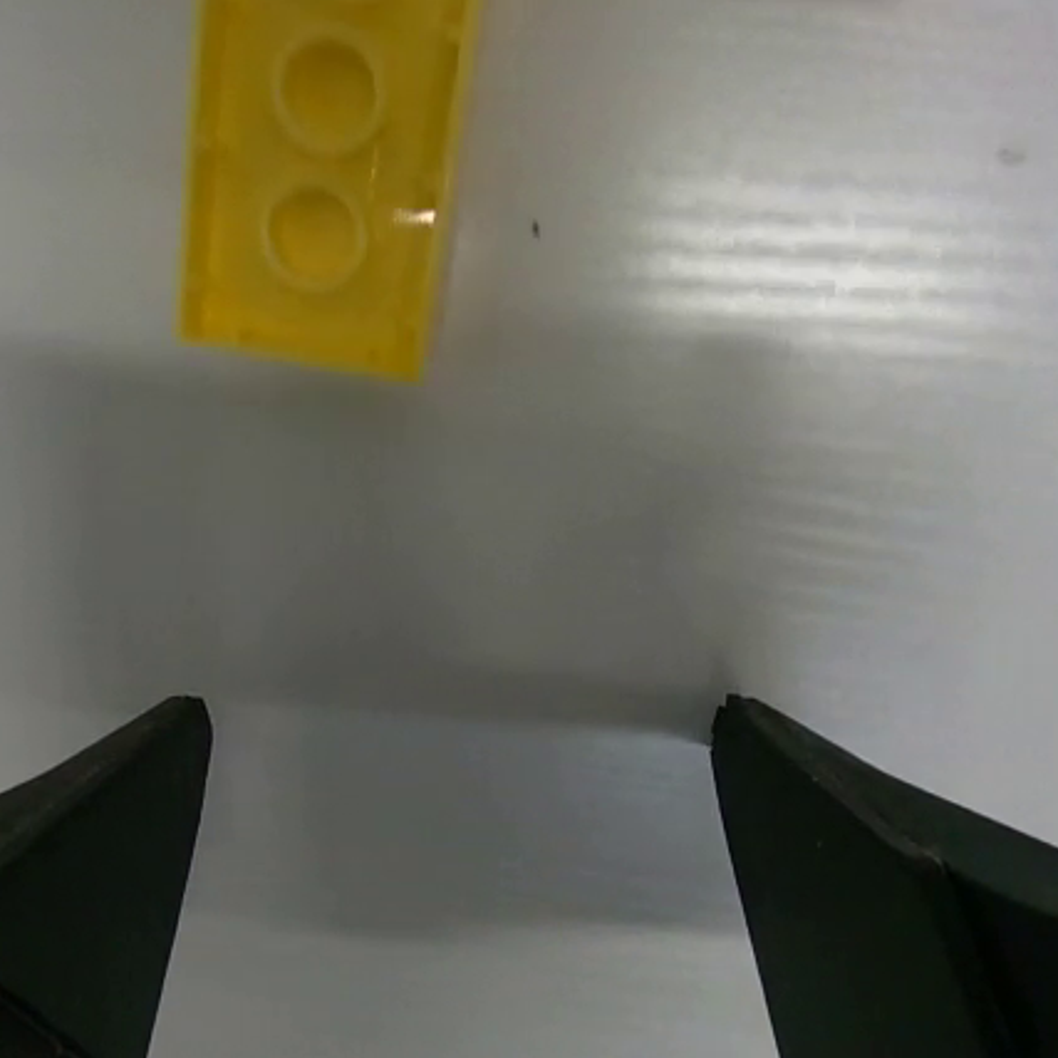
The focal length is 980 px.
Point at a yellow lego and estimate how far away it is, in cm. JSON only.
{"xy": [328, 70], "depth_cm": 11.4}
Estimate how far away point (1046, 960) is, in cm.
6.4
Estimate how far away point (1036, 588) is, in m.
0.14
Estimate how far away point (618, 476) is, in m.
0.14
